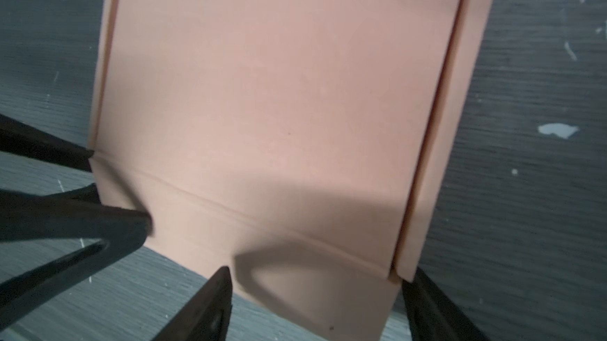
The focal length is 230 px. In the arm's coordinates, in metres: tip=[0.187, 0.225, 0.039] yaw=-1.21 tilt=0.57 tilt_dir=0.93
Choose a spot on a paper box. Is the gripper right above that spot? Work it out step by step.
Paper box: pixel (289, 51)
Where the gripper would land: (316, 277)
Gap right in the picture ≈ -0.006 m
Gap up in the picture ≈ 0.081 m
Picture right, in the arm's axes = (cos(yaw), sin(yaw)) = (cos(-1.21), sin(-1.21)) = (0.353, -0.936)
Picture up, in the arm's axes = (-sin(yaw), cos(yaw)) = (0.936, 0.353)
Move = gap right × picture right + gap up × picture up = -0.006 × (0.353, -0.936) + 0.081 × (0.936, 0.353) = (0.074, 0.034) m
Target = tip + move = (0.187, 0.225) + (0.074, 0.034) = (0.261, 0.259) m
Length of the move = √(0.074² + 0.034²) = 0.081 m
Lined up (within 0.02 m)? 0.081 ≥ 0.02, so no
